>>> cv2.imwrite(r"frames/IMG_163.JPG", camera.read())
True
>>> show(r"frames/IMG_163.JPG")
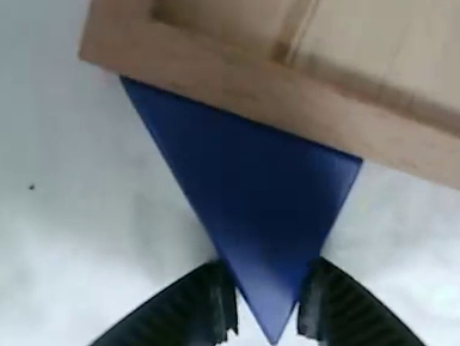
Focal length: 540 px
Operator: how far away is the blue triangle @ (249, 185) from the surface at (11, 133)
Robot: ~1.6 inches
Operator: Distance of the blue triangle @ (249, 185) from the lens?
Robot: ~3.8 inches
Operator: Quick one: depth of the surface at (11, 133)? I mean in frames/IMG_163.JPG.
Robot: ~3.7 inches
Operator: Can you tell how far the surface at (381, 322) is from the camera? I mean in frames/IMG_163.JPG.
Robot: ~3.7 inches
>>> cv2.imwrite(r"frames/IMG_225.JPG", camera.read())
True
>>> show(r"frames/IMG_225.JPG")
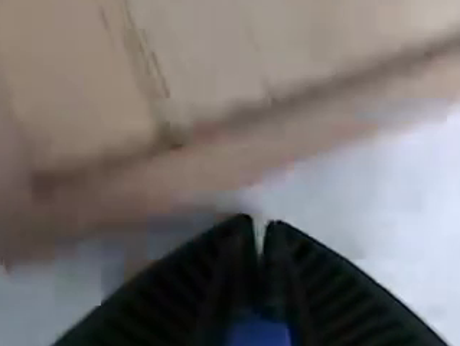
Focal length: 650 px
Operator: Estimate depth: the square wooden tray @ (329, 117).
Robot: ~4.7 inches
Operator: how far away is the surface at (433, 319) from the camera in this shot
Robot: ~4.8 inches
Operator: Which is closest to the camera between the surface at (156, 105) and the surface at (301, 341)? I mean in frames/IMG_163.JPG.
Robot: The surface at (156, 105)
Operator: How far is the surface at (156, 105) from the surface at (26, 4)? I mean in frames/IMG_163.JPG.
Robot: ~1.0 inches
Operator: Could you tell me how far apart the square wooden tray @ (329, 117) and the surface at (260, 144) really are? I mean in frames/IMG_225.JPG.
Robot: ~0.5 inches
